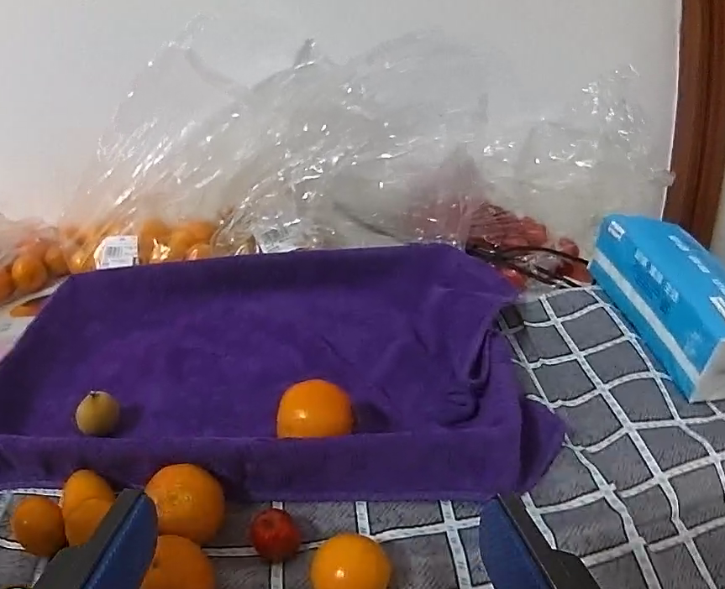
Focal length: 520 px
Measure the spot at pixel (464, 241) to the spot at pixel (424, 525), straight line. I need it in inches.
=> 10.1 inches
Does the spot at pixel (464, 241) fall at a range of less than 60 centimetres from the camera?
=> Yes
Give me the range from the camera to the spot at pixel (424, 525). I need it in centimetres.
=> 22.8 centimetres
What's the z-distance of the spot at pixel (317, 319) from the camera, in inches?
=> 15.2 inches
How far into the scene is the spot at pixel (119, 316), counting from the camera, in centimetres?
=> 39.0 centimetres
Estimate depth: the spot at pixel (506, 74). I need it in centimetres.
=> 51.1 centimetres
